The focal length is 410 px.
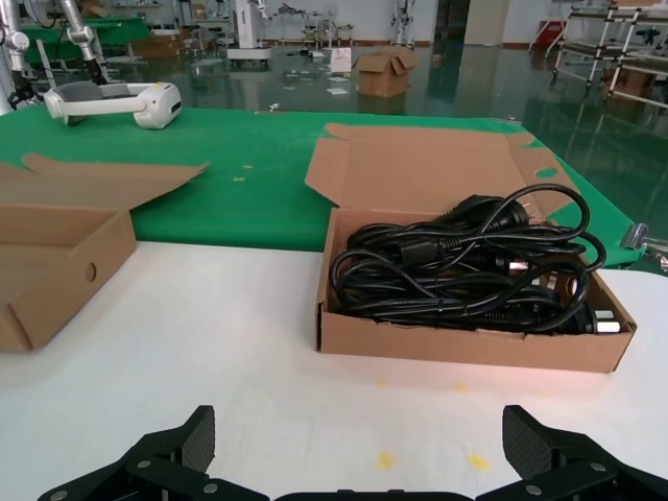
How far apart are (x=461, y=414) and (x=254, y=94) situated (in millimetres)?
4393

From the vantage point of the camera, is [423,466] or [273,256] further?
[273,256]

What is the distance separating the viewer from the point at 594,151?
309.7cm

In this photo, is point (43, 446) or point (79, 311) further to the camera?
point (79, 311)

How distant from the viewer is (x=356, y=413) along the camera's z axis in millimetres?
293

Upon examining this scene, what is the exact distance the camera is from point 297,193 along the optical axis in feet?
1.91

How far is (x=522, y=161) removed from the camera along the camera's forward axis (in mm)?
557

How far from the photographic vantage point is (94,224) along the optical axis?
18.13 inches

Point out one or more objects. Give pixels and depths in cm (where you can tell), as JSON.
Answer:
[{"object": "plain-lidded box", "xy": [460, 339], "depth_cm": 30.9}, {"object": "black power cables", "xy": [464, 267]}]

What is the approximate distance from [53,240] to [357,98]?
3957 mm

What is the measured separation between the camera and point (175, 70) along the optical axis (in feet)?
16.85

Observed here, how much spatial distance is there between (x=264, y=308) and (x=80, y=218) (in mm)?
250

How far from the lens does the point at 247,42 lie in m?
5.26

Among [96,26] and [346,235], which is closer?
[346,235]

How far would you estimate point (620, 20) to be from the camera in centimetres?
407.8

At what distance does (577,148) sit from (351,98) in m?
2.10

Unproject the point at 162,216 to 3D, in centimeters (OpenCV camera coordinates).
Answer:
(-21.9, -4.5, 51.4)

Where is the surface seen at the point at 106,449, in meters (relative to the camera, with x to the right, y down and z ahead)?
(-0.151, 0.130, 0.267)
